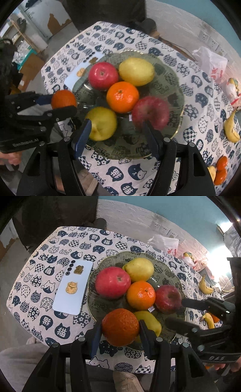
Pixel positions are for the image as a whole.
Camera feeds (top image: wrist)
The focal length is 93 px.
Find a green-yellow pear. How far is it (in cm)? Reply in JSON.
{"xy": [102, 123], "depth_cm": 15.7}
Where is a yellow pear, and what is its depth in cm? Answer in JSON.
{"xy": [136, 72], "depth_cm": 17.9}
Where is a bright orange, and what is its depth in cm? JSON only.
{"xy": [123, 96], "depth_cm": 16.9}
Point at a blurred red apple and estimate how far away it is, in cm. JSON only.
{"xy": [150, 112], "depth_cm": 14.1}
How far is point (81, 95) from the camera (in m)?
0.252
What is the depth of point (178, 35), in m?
0.516
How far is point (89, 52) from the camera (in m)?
0.311
